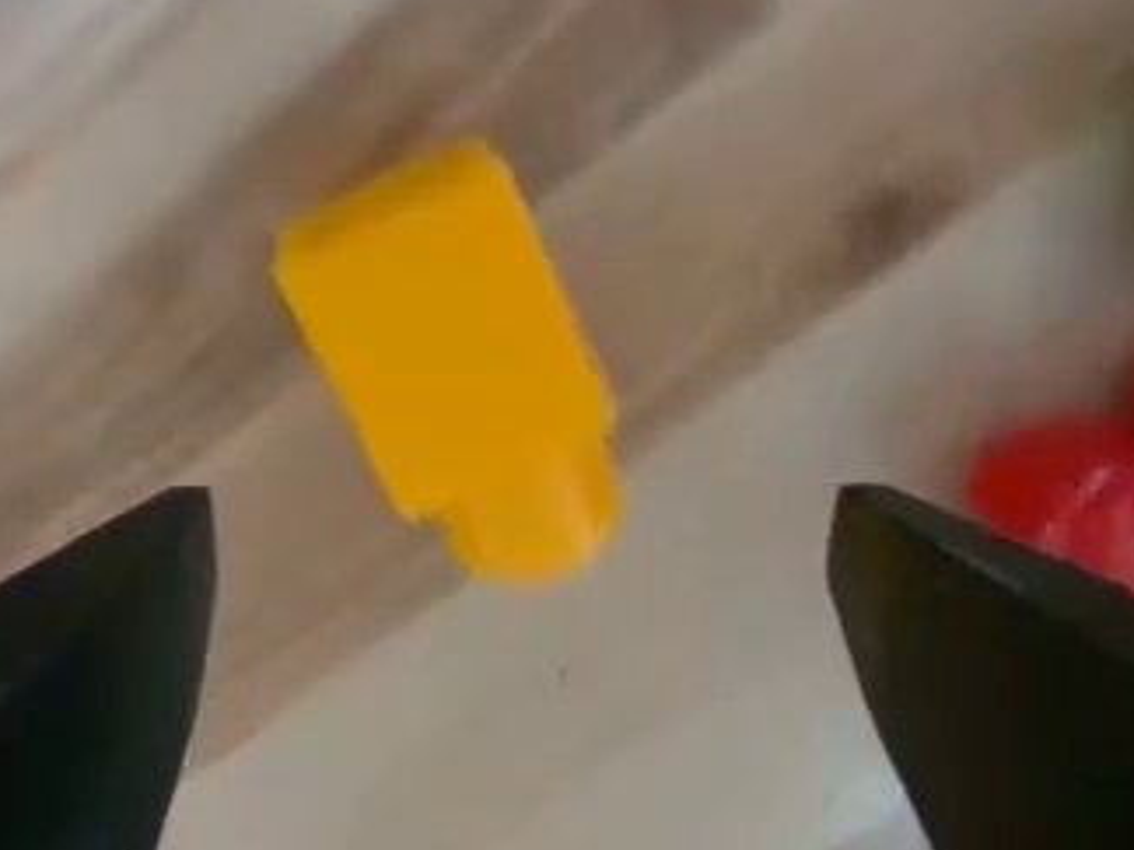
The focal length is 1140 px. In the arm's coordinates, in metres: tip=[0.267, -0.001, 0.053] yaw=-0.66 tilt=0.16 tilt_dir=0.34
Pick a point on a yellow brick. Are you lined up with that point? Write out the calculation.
Yellow brick: pixel (453, 397)
Where the gripper would land: (493, 433)
Offset right in the picture ≈ -0.005 m
Offset up in the picture ≈ 0.005 m
Picture right, in the arm's axes = (cos(yaw), sin(yaw)) = (cos(-0.66), sin(-0.66)) = (0.790, -0.613)
Picture up, in the arm's axes = (-sin(yaw), cos(yaw)) = (0.613, 0.790)
Move = offset right × picture right + offset up × picture up = -0.005 × (0.790, -0.613) + 0.005 × (0.613, 0.790) = (-0.001, 0.007) m
Goal = tip + move = (0.267, -0.001) + (-0.001, 0.007) = (0.266, 0.006) m
Distance to move = √((-0.001)² + 0.007²) = 0.007 m
Lined up (within 0.02 m)? 0.007 < 0.02, so yes
